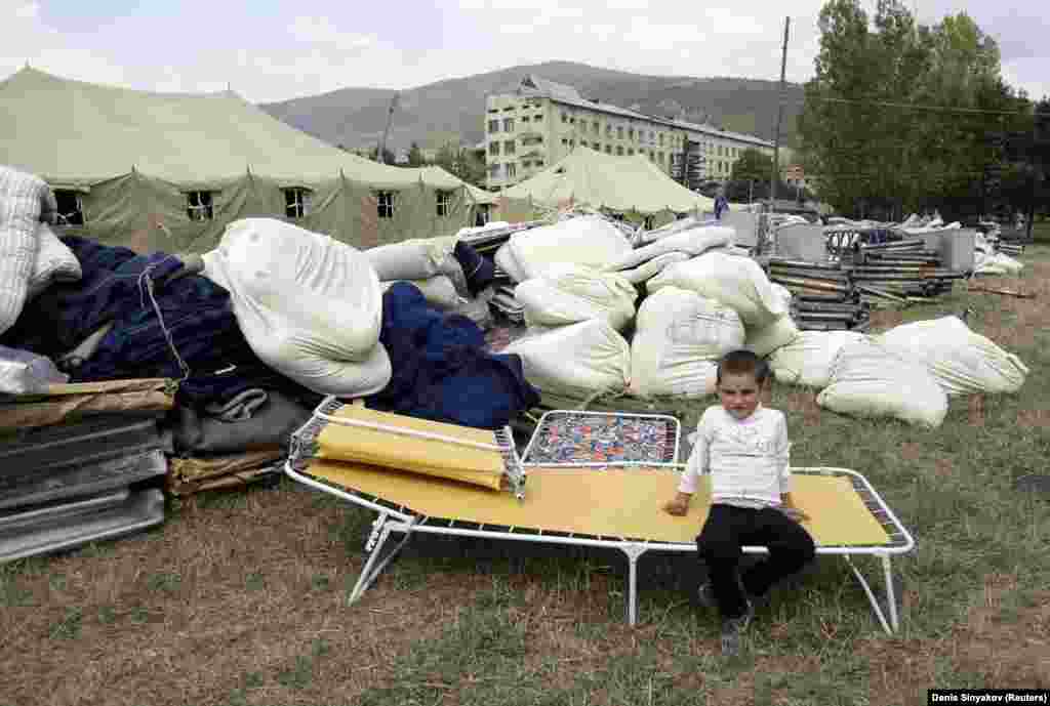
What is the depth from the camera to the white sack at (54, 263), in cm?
337.9
